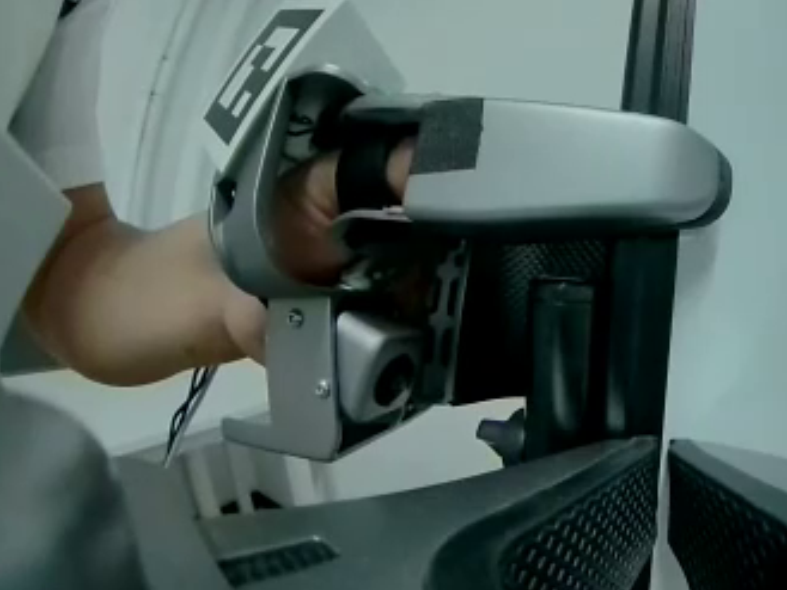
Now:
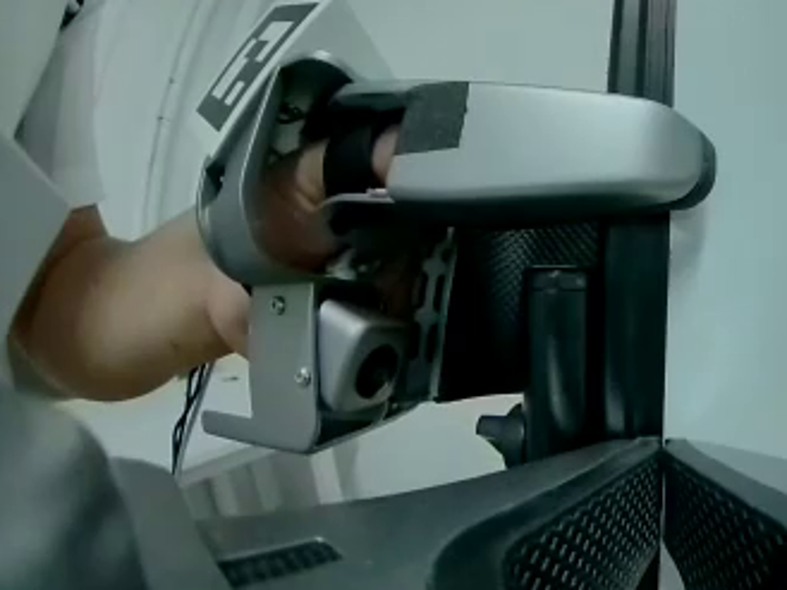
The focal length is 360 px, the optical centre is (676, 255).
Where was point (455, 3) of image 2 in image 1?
out of view
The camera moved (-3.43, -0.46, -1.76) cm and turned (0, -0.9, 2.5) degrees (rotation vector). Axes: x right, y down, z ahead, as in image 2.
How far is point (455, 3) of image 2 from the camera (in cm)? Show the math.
Match in image 1: out of view, so can't triangulate
Estimated depth ≈ 79.5 cm
